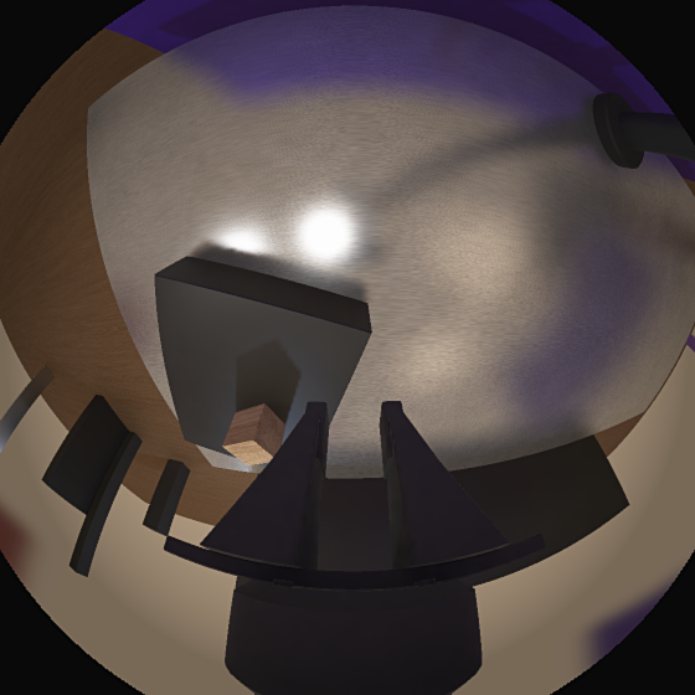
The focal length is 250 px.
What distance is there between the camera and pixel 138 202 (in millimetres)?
148

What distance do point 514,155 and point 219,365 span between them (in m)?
0.31

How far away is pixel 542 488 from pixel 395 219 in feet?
2.84

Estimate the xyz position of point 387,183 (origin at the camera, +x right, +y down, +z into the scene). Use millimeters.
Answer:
(30, -122, 156)

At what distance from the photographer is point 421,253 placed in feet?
0.61

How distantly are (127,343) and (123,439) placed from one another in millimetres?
1233

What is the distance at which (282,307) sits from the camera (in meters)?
0.16

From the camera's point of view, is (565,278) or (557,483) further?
(557,483)

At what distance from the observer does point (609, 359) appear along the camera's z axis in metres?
0.25

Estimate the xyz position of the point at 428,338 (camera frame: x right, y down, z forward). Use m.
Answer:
(0.079, -0.009, 0.233)

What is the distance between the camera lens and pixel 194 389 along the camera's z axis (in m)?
0.21

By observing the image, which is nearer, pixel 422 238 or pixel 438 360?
pixel 422 238

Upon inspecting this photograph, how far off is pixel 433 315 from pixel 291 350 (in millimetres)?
131

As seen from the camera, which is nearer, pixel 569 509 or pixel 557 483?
pixel 569 509

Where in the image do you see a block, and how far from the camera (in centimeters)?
[255,434], 18.6 centimeters

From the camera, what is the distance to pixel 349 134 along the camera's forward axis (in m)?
0.13

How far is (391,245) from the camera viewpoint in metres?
0.18

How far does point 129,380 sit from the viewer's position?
1.20 metres

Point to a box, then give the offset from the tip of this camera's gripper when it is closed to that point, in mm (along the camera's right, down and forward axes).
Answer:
(252, 345), offset (-75, -31, 70)
